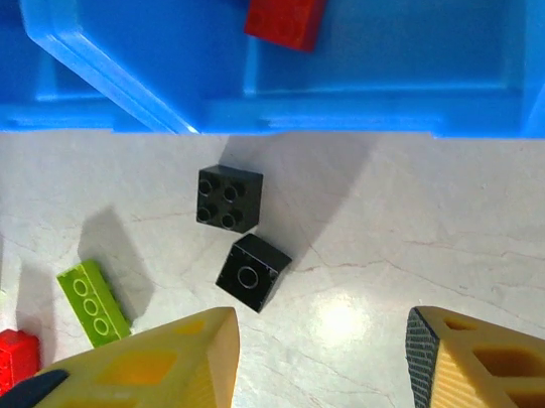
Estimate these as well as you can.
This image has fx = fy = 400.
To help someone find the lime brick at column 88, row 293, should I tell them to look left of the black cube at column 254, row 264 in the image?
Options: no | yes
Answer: yes
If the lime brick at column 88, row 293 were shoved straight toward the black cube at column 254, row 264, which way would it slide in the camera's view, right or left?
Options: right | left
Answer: right
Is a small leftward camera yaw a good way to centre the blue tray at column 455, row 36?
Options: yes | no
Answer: no
